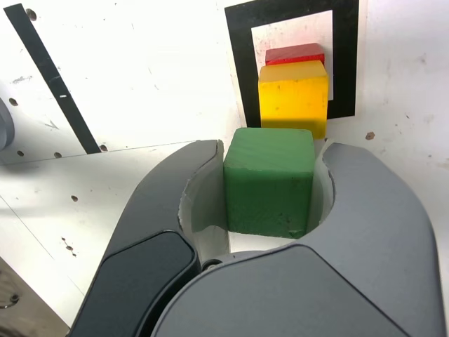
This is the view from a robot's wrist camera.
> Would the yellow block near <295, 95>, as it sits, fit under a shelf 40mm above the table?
No
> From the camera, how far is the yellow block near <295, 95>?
161mm
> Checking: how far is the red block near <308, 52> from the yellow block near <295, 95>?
54mm
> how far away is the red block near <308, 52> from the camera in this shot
194mm
